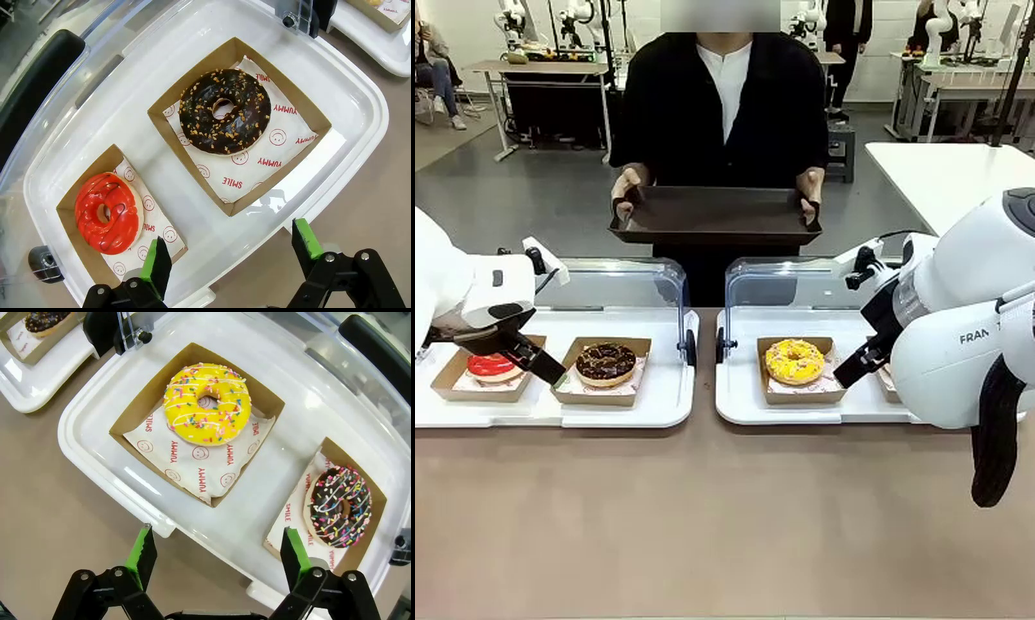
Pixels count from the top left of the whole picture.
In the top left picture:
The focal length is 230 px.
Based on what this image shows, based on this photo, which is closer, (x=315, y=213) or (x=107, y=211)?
(x=315, y=213)

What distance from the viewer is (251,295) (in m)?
0.224

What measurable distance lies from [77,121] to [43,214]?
0.487 feet

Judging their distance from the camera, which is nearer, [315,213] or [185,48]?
[315,213]

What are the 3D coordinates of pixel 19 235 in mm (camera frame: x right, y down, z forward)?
(-346, 147, 315)

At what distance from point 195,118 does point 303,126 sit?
0.114 m

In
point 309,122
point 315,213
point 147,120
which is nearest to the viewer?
point 315,213

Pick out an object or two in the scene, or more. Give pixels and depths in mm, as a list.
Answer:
- red-glazed donut [107,212]: 248 mm

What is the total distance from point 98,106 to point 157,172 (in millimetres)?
131

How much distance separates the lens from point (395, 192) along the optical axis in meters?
0.201

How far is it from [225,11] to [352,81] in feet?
0.621

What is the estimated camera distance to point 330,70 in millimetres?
222

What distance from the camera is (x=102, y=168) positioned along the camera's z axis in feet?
0.846

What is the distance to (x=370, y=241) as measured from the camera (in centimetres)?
20.2

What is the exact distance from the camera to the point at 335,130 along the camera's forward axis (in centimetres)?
22.3

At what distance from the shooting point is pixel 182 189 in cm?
25.3

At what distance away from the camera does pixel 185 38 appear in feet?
0.926

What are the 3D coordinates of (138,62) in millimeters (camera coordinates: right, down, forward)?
(-89, -129, 291)
